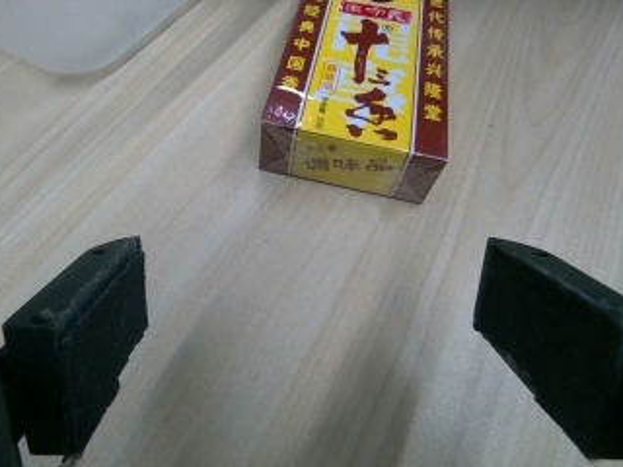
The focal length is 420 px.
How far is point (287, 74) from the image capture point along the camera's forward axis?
14.2 centimetres

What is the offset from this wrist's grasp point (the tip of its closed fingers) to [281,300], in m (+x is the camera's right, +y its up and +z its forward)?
(-0.009, -0.013, 0.014)

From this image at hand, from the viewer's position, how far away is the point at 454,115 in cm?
17.8

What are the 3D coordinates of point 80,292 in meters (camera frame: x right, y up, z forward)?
(-0.038, -0.010, 0.065)

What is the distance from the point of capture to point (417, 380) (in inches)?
4.77

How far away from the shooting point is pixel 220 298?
12.5 cm

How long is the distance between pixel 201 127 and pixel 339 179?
56mm

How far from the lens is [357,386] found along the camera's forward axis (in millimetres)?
118

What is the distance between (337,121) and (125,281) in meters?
0.084

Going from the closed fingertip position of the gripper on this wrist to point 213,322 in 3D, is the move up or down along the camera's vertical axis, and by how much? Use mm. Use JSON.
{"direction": "down", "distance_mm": 18}

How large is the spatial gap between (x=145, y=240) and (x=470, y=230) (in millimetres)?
109

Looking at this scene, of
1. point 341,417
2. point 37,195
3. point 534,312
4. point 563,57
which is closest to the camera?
point 534,312

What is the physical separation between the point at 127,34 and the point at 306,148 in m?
0.100

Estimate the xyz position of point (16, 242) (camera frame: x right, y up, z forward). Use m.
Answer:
(-0.092, -0.003, 0.124)

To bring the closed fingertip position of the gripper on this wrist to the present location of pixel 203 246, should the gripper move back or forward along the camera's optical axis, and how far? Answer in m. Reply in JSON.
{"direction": "forward", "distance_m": 0.019}

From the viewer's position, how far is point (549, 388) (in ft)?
0.256

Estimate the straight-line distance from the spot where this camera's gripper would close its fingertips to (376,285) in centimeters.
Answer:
3.0

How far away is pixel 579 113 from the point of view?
188mm

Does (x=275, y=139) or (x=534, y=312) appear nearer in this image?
(x=534, y=312)

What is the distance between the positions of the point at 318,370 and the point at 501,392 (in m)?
0.052

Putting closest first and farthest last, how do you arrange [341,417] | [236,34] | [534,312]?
[534,312], [341,417], [236,34]

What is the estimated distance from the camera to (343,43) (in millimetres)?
154

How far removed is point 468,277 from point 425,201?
0.030m

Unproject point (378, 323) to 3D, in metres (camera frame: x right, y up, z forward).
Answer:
(0.020, -0.027, 0.128)

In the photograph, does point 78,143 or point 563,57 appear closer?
point 78,143

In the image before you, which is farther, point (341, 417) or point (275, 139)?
point (275, 139)

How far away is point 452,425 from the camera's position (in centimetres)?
11.6
